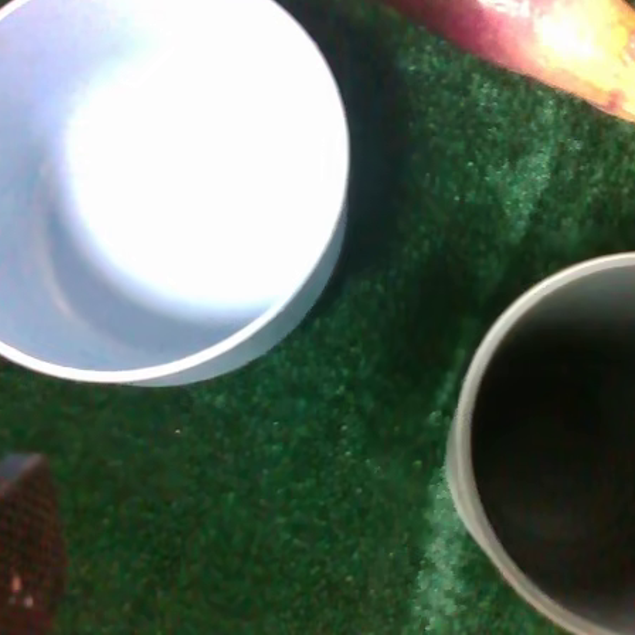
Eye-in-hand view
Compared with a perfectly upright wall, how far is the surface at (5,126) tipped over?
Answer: 6 deg
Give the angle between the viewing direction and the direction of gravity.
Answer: 12 deg
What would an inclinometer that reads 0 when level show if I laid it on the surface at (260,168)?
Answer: 6 deg
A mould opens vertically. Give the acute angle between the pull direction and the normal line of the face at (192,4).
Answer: 87 deg
